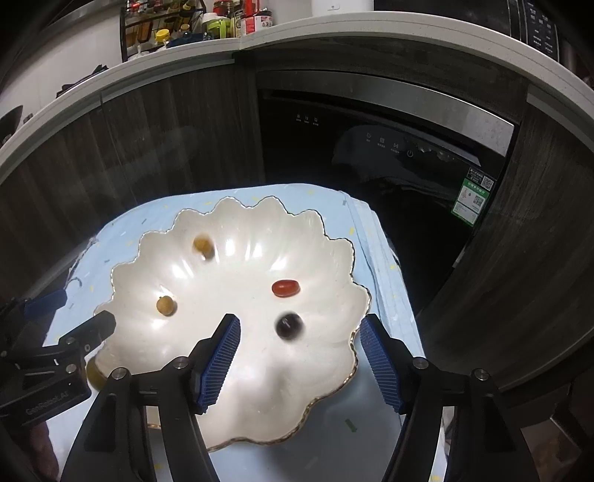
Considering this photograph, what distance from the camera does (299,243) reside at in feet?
0.880

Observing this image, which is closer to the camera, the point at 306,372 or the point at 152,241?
the point at 306,372

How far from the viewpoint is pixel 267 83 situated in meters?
0.458

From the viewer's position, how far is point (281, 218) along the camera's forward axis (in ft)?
0.922

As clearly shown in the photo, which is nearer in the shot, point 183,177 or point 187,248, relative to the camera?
point 187,248

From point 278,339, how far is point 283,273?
8.3 centimetres

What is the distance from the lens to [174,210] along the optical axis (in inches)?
15.74

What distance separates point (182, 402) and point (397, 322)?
0.231 m

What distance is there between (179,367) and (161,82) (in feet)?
2.013

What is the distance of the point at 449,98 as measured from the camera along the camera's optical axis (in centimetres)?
20.2

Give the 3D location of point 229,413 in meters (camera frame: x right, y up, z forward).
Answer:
(-0.062, -0.139, 0.159)

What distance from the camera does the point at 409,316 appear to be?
0.236 metres

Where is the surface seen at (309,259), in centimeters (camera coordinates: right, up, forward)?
(1.1, -0.5, 25.9)

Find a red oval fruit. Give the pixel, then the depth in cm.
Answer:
(284, 288), 24.9 cm

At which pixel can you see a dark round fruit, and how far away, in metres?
(289, 327), 0.222 metres

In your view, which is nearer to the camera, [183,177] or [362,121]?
[362,121]

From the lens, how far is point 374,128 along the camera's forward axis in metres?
0.335

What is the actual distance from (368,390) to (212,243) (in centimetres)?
25.9

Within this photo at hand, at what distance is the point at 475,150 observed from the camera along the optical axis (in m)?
0.221
